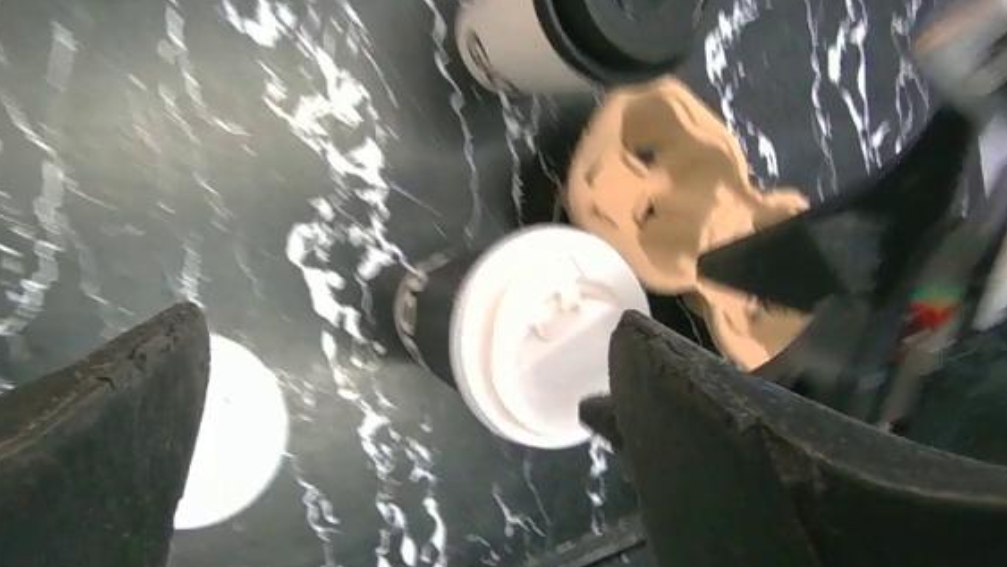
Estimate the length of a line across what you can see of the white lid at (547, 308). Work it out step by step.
True span ≈ 8.8 cm
Endpoints: (490, 430), (584, 233)
Apparent span = sqrt((584 - 490)^2 + (430 - 233)^2) = 218 px
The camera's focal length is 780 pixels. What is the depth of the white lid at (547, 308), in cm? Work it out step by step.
Distance = focal length * true span / apparent span = 780 * 8.8 / 218 = 31.5 cm
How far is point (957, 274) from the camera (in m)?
0.170
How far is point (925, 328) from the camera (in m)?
0.167
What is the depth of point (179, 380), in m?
0.135
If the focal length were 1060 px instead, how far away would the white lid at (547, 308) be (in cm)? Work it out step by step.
Distance = focal length * true span / apparent span = 1060 * 8.8 / 218 = 42.8 cm
